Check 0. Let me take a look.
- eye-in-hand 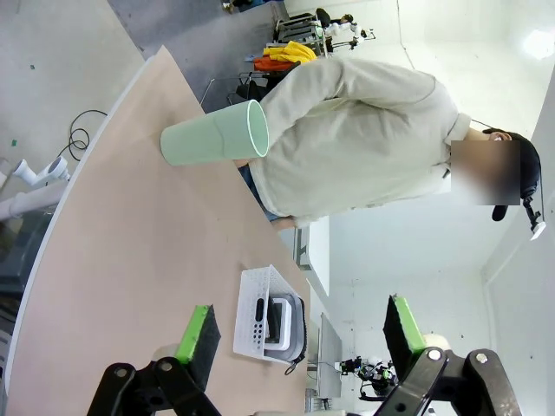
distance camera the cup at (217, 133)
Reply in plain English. About 0.43 metres.
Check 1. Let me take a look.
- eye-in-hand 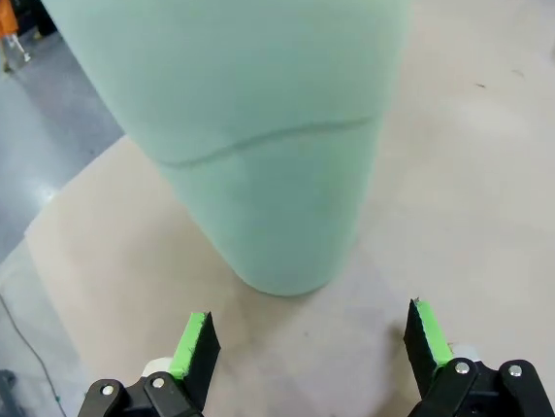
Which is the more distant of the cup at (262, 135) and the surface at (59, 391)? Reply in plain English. The surface at (59, 391) lies farther out.
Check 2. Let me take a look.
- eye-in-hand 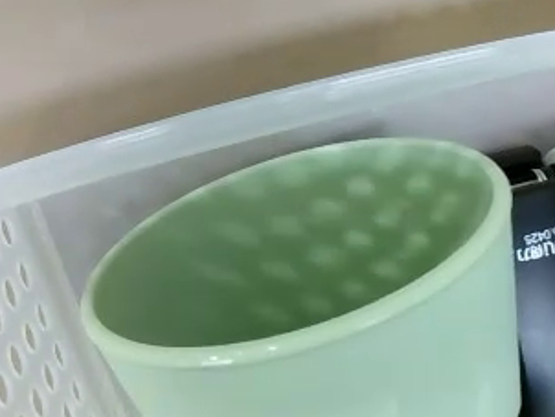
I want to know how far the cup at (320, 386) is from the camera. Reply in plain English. It's 0.10 metres away.
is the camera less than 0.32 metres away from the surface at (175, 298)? Yep
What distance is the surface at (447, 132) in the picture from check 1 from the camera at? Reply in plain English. Around 0.21 metres.
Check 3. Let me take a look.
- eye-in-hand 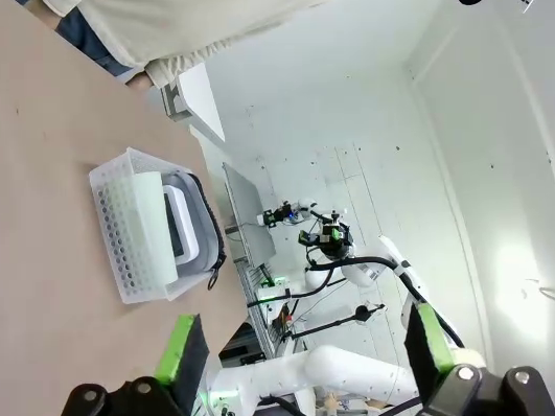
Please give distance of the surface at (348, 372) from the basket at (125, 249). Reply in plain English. Somewhere around 0.66 metres.
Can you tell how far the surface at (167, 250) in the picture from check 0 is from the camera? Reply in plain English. I'd estimate 0.47 metres.
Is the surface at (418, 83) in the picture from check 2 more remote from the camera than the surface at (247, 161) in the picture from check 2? Nope
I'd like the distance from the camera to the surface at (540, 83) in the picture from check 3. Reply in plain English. I'd estimate 1.79 metres.
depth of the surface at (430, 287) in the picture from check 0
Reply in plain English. Roughly 3.45 metres from the viewpoint.
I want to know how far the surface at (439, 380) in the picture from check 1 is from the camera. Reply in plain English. Roughly 0.08 metres.
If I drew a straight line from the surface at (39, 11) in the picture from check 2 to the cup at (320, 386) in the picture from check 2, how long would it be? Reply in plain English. Estimated: 0.12 metres.
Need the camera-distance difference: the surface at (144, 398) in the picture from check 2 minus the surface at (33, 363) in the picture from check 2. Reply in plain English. Approximately -0.04 metres.
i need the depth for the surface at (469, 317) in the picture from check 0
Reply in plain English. Close to 3.09 metres.
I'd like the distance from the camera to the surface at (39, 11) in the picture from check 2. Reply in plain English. Maybe 0.16 metres.
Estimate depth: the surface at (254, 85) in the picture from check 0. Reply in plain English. The depth is 2.30 metres.
